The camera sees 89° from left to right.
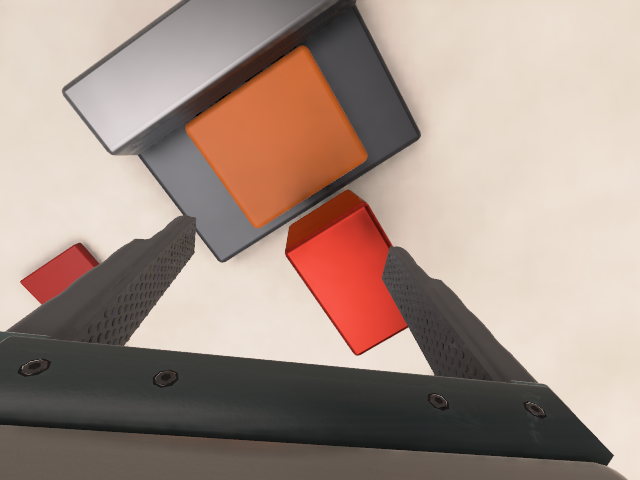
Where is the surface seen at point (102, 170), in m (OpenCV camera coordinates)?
(-0.289, -0.092, 0.434)

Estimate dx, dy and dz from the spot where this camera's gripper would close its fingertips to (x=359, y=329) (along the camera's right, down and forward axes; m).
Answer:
(0.051, 0.072, 0.078)

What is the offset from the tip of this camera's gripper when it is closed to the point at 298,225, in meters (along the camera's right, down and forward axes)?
(-0.005, -0.020, 0.118)

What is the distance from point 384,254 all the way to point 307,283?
0.068 metres

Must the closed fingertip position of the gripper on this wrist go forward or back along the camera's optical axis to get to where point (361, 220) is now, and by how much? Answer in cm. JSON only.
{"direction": "forward", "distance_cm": 5.3}

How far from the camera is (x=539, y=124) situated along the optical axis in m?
0.450

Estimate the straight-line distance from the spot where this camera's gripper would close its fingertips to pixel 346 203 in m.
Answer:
0.098

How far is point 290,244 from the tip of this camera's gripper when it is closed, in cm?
6.6

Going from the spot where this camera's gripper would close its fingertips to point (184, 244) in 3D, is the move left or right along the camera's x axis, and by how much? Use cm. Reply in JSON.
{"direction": "left", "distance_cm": 5.8}

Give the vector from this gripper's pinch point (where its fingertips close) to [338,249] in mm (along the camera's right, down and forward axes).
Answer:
(32, 2, 58)

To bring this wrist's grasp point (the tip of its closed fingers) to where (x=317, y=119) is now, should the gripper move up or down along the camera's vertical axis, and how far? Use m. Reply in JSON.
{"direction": "up", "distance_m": 0.138}

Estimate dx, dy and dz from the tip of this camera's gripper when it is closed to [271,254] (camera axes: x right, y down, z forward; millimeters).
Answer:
(-54, 15, 269)

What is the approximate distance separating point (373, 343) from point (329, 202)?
0.145m

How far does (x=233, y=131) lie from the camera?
1.165 ft

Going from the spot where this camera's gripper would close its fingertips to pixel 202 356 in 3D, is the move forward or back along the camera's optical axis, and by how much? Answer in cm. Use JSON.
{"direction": "back", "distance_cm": 13.4}

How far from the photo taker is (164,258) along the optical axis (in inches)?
5.80

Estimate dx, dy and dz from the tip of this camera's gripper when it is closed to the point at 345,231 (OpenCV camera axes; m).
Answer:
(0.037, -0.013, 0.054)

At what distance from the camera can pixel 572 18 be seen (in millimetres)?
417

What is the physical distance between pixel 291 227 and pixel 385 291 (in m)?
0.119

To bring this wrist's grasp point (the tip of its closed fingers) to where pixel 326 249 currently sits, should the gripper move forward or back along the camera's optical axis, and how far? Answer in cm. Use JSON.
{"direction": "forward", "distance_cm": 5.7}
